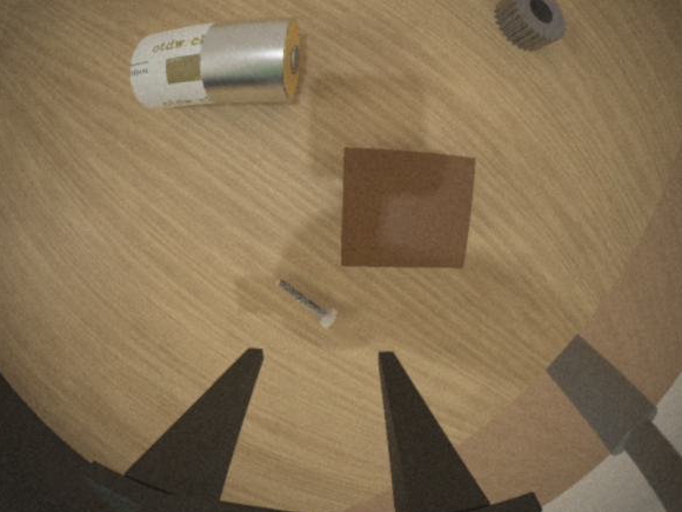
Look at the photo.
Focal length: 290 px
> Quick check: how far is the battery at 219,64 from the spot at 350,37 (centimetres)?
approx 5.8 cm
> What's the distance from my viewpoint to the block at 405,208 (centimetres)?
The block at 405,208 sits about 8.4 cm away.
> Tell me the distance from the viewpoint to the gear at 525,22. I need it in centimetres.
Close to 7.7 cm.
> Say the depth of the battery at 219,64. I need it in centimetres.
7.4 cm or so.
